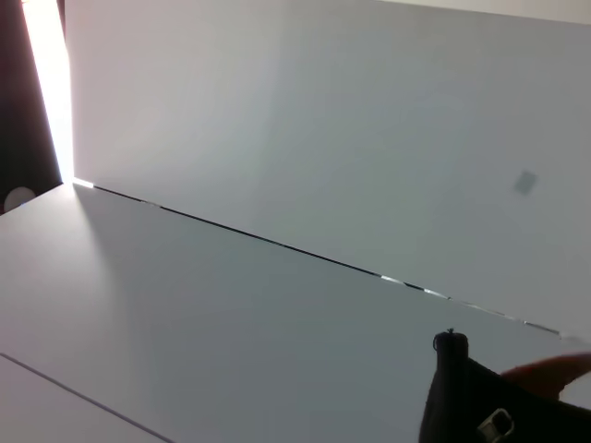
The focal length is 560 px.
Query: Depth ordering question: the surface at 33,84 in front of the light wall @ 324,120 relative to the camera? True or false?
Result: False
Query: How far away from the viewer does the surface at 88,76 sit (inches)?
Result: The surface at 88,76 sits about 36.6 inches away.
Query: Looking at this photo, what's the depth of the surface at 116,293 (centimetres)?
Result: Somewhere near 75.4 centimetres.
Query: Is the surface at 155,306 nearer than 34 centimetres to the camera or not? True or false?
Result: False
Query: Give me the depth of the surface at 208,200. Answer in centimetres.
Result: Depth: 92.5 centimetres.
